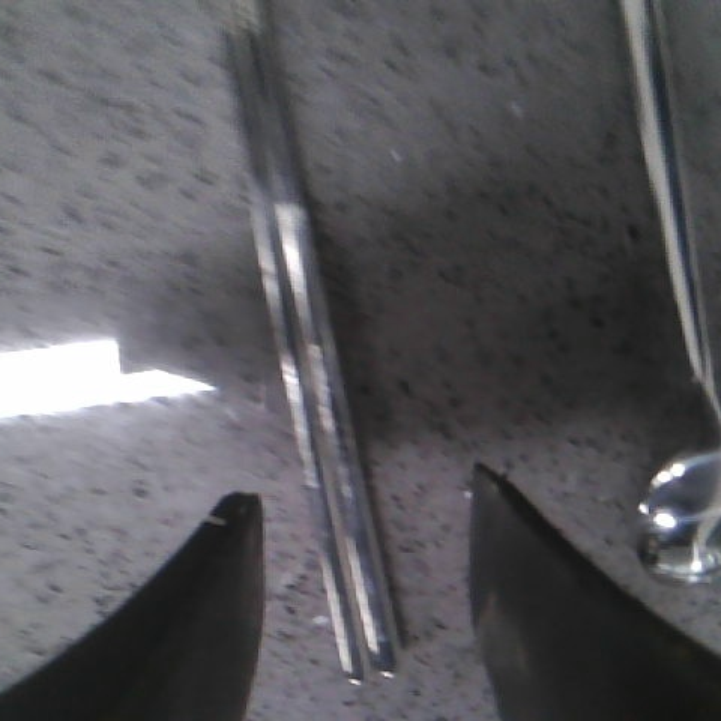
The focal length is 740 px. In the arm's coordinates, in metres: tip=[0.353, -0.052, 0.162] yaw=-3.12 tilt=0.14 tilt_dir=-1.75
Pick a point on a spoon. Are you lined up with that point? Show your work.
Spoon: pixel (715, 503)
Going straight down, the gripper lands at: (364, 434)
Gap right in the image ≈ 0.083 m
Gap up in the image ≈ -0.021 m
Image right, in the arm's axes = (cos(yaw), sin(yaw)) = (cos(-3.12), sin(-3.12)) = (-1.000, -0.022)
Image up, in the arm's axes = (-sin(yaw), cos(yaw)) = (0.022, -1.000)
Move = gap right · image right + gap up · image up = 0.083 · (-1.000, -0.022) + (-0.021) · (0.022, -1.000) = (-0.083, 0.019) m
New position = tip + move = (0.353, -0.052) + (-0.083, 0.019) = (0.270, -0.033) m
Distance to move = √((-0.083)² + 0.019²) = 0.085 m
Lined up (within 0.02 m)? 0.085 ≥ 0.02, so no
